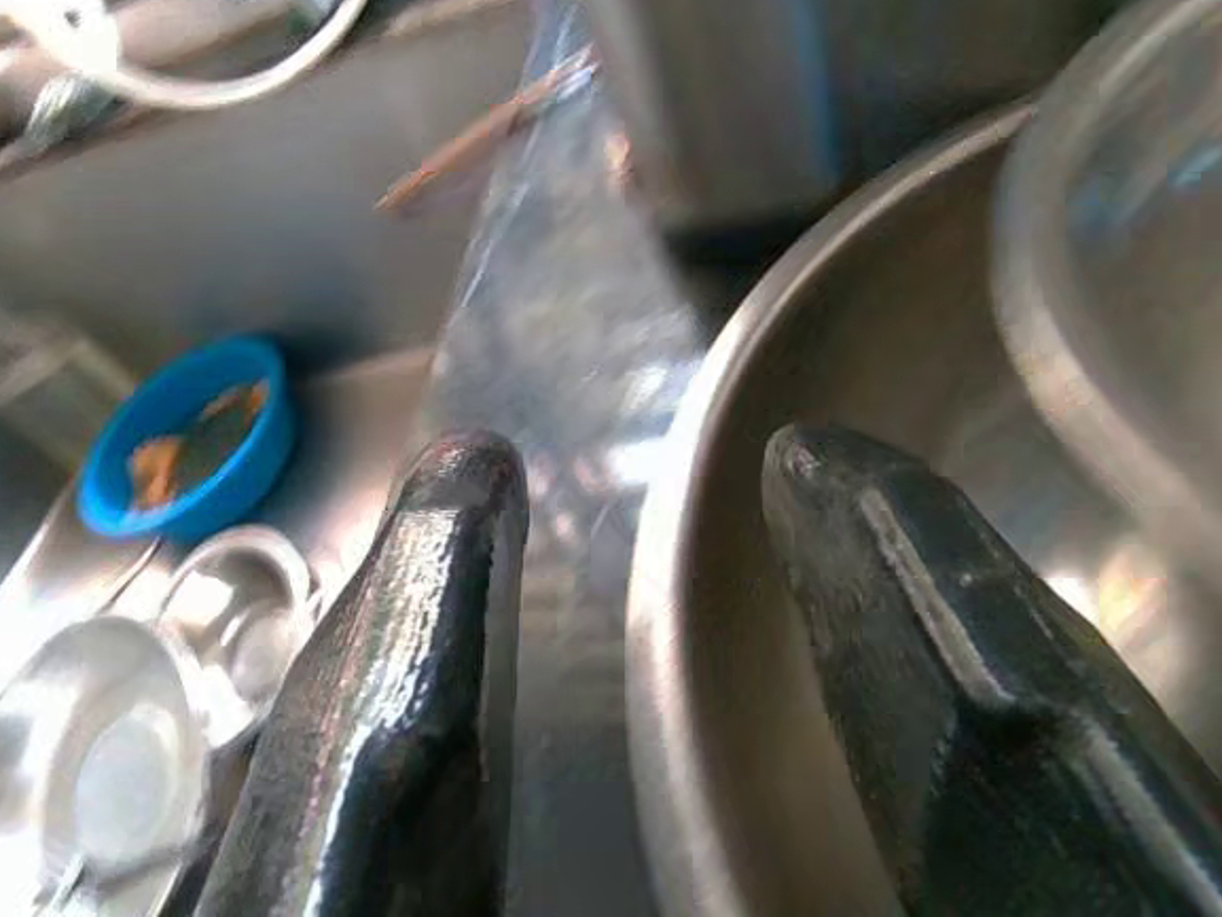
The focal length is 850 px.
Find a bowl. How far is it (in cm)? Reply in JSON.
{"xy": [172, 397], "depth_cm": 62.4}
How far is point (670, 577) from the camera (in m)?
0.118
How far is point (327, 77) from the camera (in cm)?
45.4
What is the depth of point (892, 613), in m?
0.067
